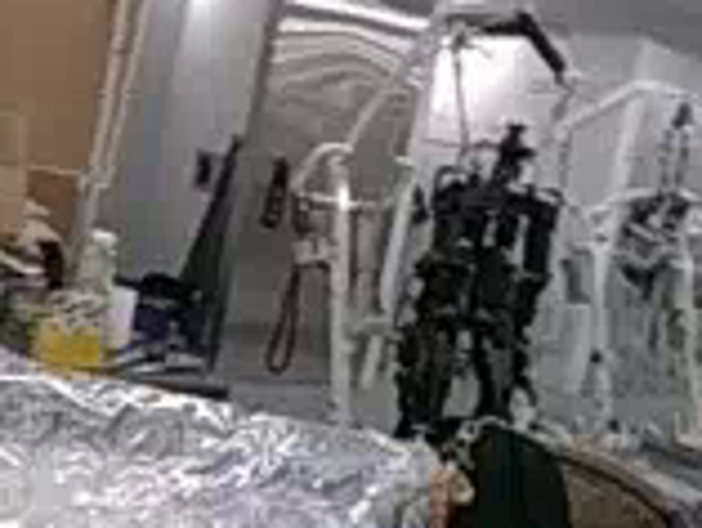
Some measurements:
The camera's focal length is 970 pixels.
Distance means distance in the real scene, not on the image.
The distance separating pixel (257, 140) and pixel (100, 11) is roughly 1.4 m.
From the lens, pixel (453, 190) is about 3.1 m away.
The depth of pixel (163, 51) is 5.0 m.
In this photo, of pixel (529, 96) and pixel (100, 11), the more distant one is pixel (529, 96).
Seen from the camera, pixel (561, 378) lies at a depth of 5.4 m.
